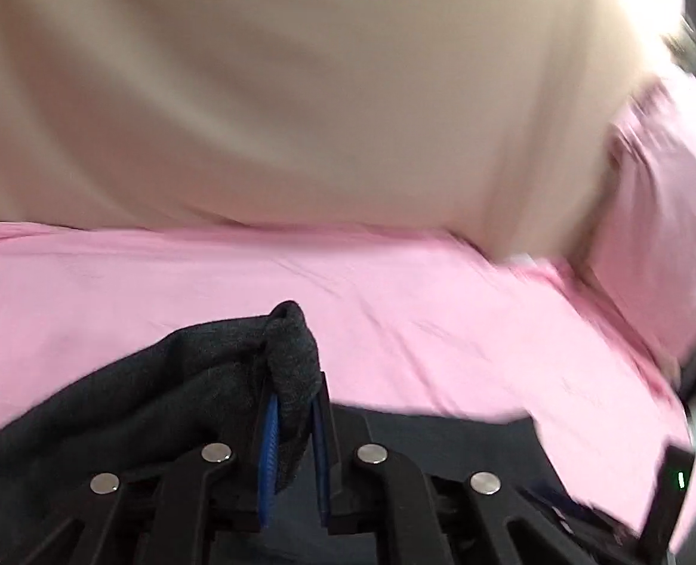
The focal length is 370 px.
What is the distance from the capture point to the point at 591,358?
20.28 inches

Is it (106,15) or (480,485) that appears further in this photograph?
(106,15)

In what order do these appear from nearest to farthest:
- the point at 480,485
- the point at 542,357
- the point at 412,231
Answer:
the point at 480,485, the point at 542,357, the point at 412,231

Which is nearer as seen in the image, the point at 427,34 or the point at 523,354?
the point at 427,34

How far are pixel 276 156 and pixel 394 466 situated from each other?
447mm

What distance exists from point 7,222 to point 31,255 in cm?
10.7

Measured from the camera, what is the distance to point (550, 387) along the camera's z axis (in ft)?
1.456

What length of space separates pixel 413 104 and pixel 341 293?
290 mm

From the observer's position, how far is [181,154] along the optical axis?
1.415 ft

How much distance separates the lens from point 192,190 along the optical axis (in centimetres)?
48.6

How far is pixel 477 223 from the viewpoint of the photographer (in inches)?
26.30

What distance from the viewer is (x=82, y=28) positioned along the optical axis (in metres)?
0.271

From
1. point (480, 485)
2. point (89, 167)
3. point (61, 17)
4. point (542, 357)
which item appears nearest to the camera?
point (480, 485)

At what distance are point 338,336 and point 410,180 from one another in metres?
0.265

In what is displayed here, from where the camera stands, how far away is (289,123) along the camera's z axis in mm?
428

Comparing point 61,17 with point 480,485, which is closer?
point 480,485

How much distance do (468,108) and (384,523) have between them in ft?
1.753

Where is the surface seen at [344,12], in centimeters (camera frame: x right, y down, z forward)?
(0.8, -31.2, 33.7)

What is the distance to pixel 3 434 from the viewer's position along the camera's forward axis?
19.0 cm

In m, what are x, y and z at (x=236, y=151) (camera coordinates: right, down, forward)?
(-0.141, -0.173, 0.438)

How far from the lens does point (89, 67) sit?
1.011 feet

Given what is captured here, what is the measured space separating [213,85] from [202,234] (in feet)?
0.856

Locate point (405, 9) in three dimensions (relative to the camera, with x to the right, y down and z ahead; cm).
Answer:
(8.3, -32.6, 34.5)
